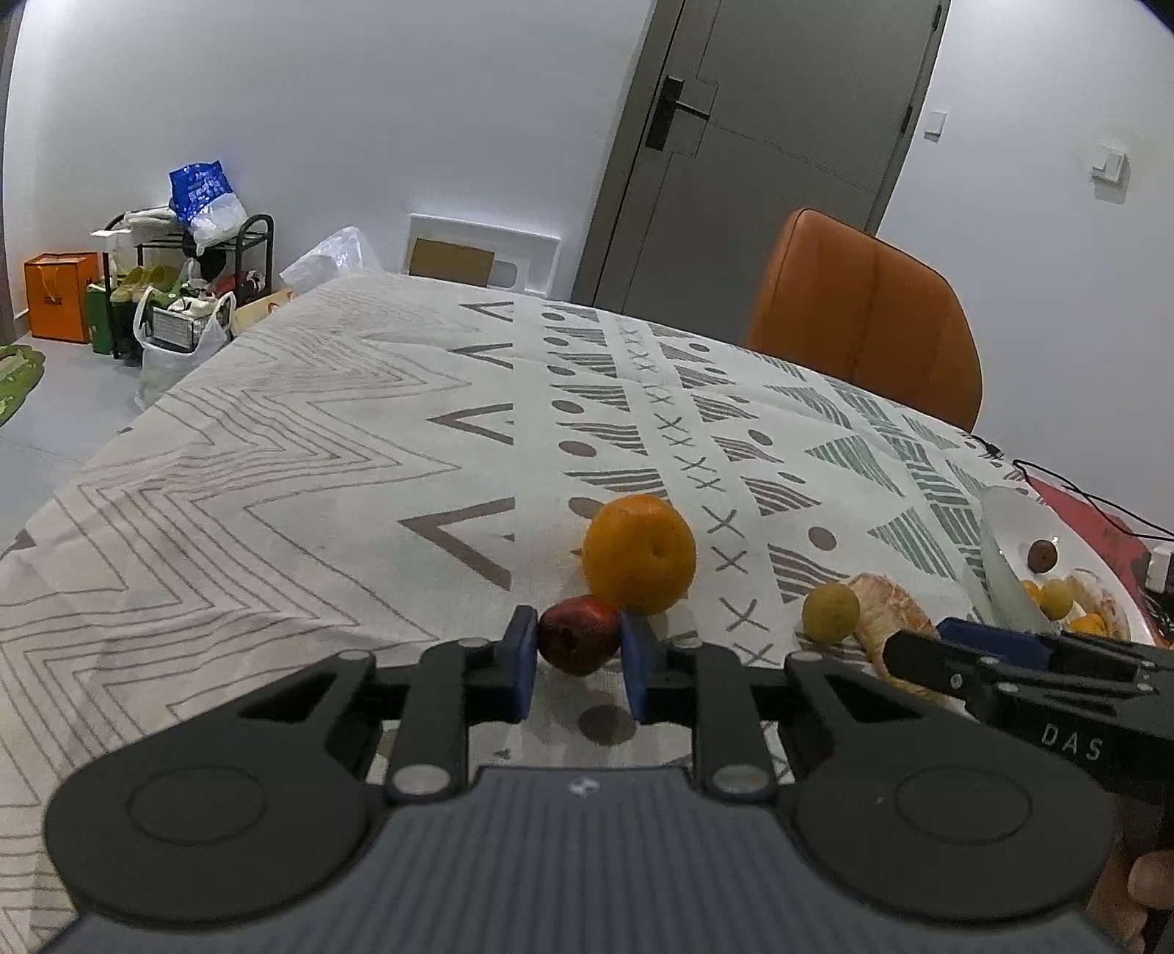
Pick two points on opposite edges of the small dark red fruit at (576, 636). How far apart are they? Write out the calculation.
True size ≈ 2.2 cm
Opposite edges: (558, 669), (597, 601)
Size in pixels = sqrt((597 - 558)^2 + (669 - 601)^2) = 78 px
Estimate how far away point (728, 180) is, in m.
1.400
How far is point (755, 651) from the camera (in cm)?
19.7
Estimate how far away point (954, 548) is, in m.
0.296
